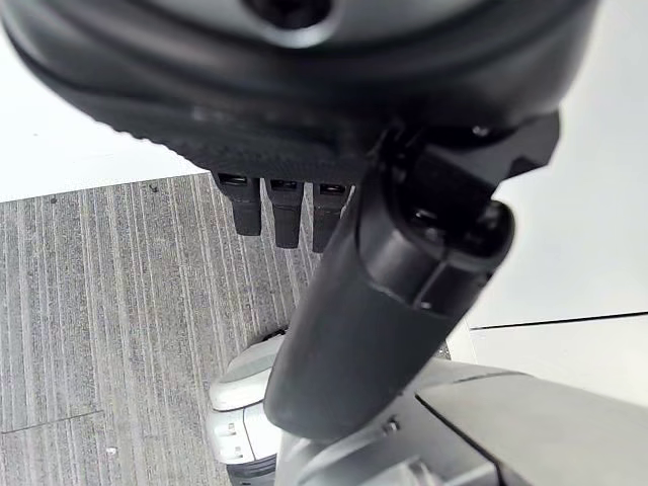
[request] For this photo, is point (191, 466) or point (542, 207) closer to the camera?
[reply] I'd say point (542, 207).
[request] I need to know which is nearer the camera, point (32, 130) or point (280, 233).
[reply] Closer: point (280, 233)
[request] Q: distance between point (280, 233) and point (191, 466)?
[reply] Somewhere around 56.5 cm.
